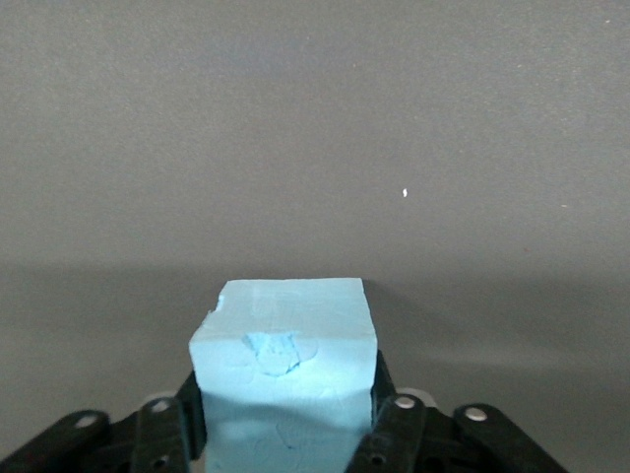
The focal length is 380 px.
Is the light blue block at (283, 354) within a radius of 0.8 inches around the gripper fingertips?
No
